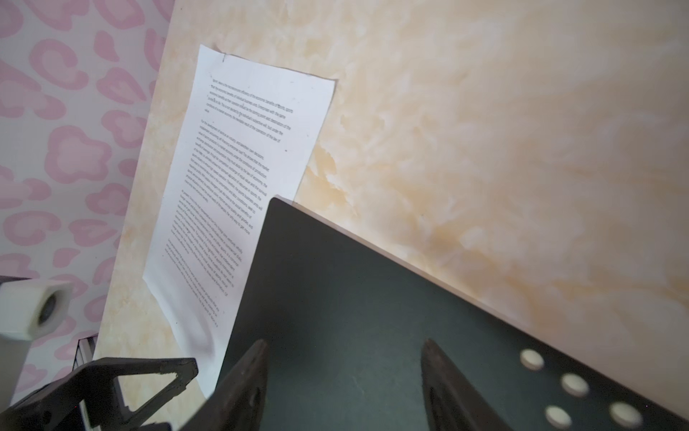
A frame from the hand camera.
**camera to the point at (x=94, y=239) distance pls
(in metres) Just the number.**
0.454

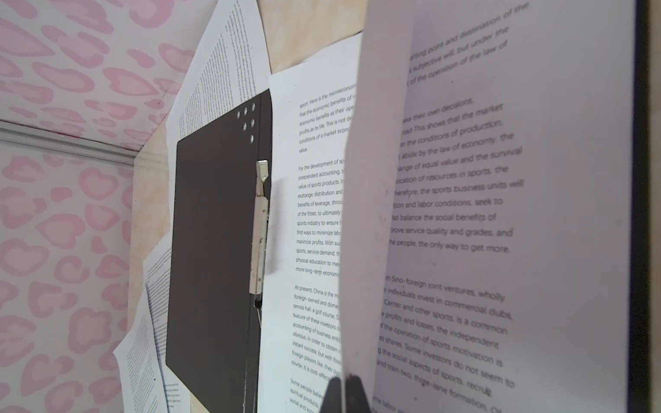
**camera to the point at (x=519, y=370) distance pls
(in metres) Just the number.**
0.109

